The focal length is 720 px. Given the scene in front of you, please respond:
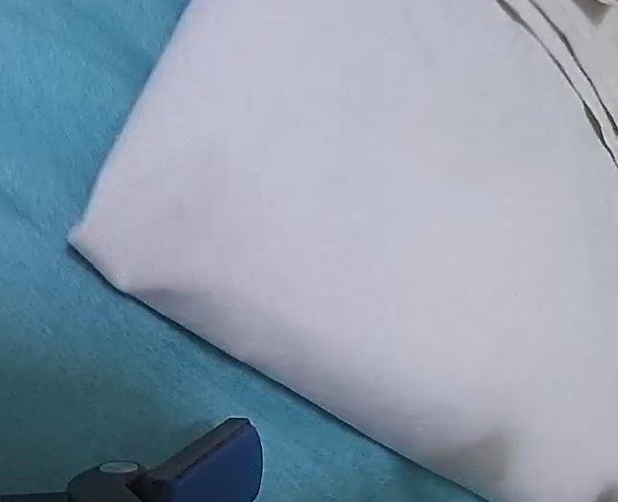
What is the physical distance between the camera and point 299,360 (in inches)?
7.79

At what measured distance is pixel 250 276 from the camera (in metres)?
0.190

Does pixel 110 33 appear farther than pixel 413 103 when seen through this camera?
No

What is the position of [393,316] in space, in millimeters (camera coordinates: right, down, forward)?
(25, 20, 212)

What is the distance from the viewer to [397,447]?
22.0 cm

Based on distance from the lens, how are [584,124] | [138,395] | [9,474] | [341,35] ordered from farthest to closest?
[584,124]
[341,35]
[138,395]
[9,474]

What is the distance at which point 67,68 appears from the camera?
0.184 m

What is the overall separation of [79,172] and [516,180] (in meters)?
0.148

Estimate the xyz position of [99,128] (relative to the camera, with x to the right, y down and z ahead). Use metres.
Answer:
(-0.058, -0.033, 0.187)

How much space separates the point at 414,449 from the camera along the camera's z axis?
0.219 metres

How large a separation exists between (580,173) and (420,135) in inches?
3.09

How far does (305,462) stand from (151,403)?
51 millimetres

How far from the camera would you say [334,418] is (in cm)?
21.3

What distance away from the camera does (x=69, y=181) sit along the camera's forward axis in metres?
0.180

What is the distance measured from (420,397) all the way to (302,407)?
1.44 inches

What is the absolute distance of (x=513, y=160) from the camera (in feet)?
0.805

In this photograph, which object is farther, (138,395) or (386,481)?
(386,481)

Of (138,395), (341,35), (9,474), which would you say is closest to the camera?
(9,474)

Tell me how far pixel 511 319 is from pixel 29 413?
158 millimetres

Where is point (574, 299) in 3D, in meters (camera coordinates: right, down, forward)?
(0.100, 0.019, 0.258)

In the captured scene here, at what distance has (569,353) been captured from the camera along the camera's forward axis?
25.3cm

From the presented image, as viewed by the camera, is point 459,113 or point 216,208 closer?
point 216,208

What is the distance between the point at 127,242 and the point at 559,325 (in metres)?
0.159
